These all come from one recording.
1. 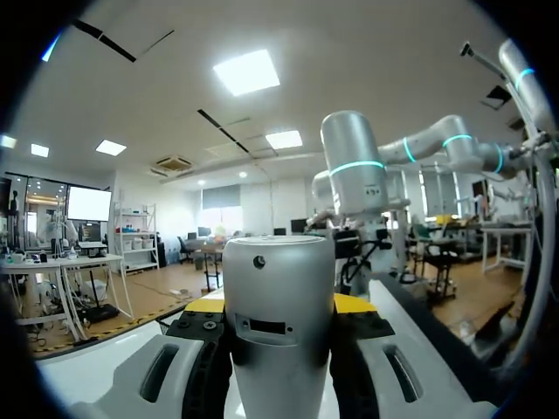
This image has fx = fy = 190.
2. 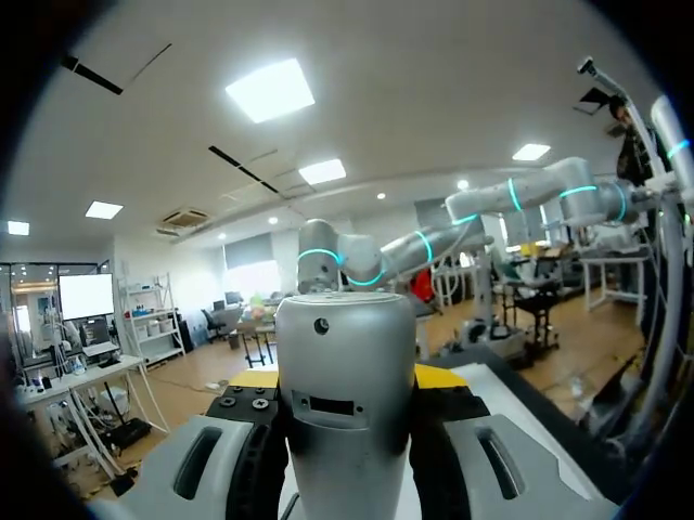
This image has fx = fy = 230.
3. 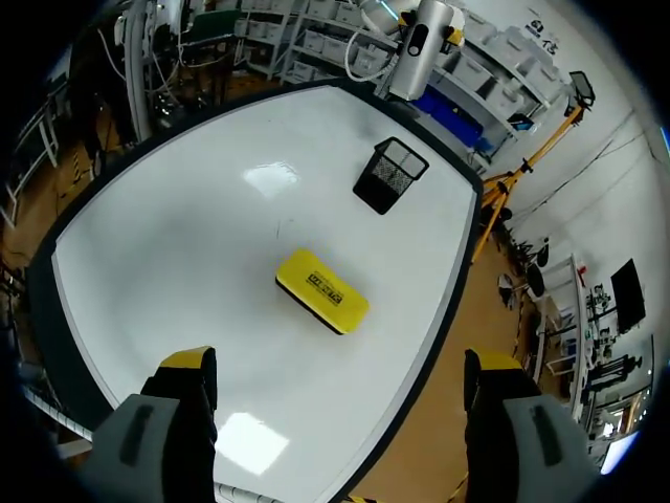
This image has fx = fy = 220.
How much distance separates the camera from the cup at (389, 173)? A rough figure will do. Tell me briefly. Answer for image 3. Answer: That's 0.3 metres.
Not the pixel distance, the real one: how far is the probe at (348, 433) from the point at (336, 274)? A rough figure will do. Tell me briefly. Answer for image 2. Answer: Estimated: 0.5 metres.
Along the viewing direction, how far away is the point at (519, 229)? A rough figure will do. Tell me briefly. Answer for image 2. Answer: That's 3.9 metres.
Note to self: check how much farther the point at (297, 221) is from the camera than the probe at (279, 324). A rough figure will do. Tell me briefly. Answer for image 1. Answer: Just about 4.7 metres.
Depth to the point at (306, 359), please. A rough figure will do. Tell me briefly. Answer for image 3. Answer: It's 0.2 metres away.
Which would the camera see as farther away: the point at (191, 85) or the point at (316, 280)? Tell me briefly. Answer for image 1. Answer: The point at (191, 85) is the more distant one.
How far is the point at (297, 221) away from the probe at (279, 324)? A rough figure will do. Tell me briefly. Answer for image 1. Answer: I get 4.7 metres.
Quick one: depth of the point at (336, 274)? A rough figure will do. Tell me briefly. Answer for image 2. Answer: 0.5 metres or so.
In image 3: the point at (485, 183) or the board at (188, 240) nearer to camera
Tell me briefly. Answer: Looks like the board at (188, 240).
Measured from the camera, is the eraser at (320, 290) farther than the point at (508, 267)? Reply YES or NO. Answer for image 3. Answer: NO
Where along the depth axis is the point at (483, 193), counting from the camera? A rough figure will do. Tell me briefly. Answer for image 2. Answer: Depth: 0.6 metres.
